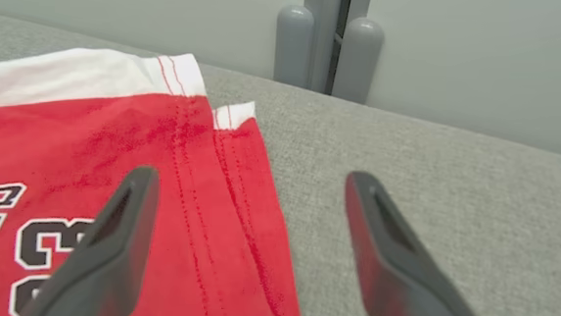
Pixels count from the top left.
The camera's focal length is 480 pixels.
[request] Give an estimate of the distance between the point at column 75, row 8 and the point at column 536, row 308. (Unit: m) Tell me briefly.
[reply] roughly 0.547 m
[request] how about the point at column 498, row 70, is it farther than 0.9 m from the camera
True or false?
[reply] False.
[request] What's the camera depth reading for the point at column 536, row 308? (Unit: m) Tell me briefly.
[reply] About 0.171 m from the camera.
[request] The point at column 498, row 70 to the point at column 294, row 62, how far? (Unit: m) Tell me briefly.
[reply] That's roughly 0.199 m.
